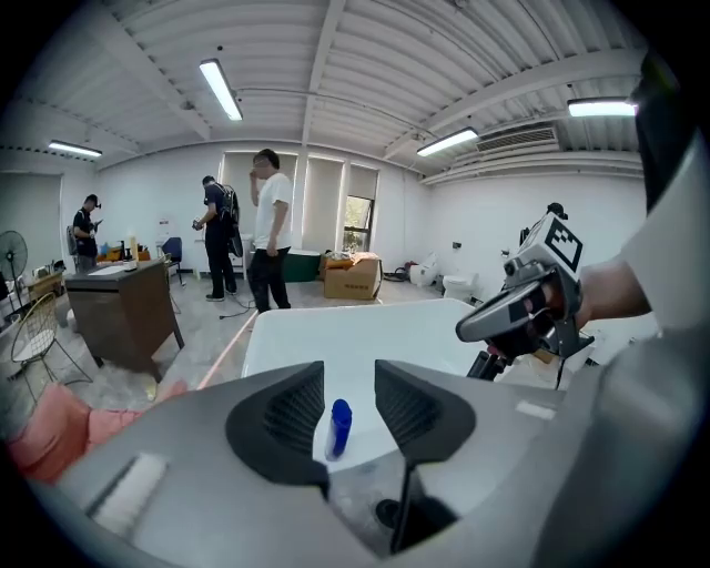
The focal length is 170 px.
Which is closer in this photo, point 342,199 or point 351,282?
point 351,282

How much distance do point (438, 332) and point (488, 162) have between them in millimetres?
3066

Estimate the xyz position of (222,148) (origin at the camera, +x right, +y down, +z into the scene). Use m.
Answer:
(-2.577, -2.690, 2.331)

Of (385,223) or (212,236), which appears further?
(385,223)

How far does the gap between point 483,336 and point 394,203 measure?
432.0 centimetres

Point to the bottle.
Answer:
(338, 425)

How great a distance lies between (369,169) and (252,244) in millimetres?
3133

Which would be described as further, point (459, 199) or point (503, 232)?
point (459, 199)

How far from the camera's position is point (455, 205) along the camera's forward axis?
333.0 centimetres

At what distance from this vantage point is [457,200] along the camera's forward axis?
3.26 m

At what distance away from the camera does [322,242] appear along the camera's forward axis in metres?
3.69

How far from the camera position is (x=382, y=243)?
159.64 inches

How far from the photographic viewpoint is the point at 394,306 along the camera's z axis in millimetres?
1057

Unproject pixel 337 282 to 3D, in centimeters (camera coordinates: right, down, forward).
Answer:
(-18.2, 1.9, 242.9)

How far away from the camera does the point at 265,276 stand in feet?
4.52

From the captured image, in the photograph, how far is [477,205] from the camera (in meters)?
2.80

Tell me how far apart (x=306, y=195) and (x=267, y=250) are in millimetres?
2605

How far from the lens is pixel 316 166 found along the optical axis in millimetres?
3162
